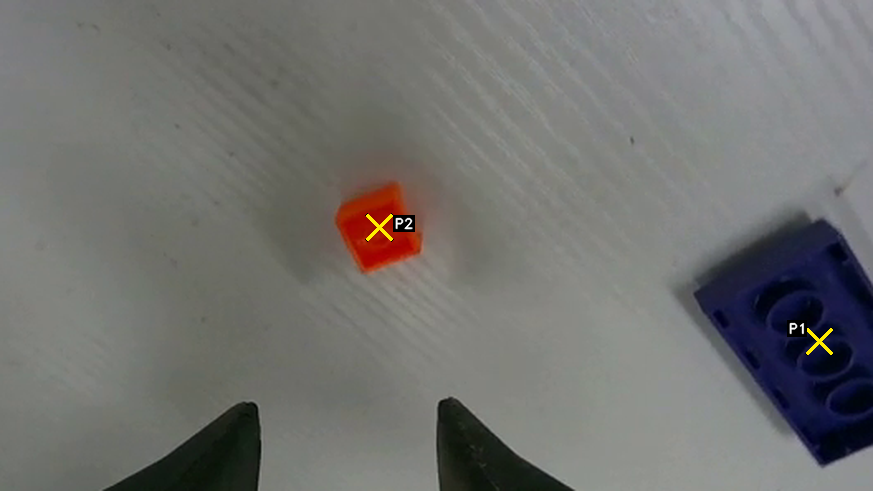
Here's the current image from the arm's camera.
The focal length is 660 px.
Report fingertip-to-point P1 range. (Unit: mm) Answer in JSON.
{"value_mm": 113}
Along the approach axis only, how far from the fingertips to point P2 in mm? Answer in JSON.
{"value_mm": 38}
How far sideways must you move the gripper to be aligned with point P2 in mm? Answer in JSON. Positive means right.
{"right_mm": 8}
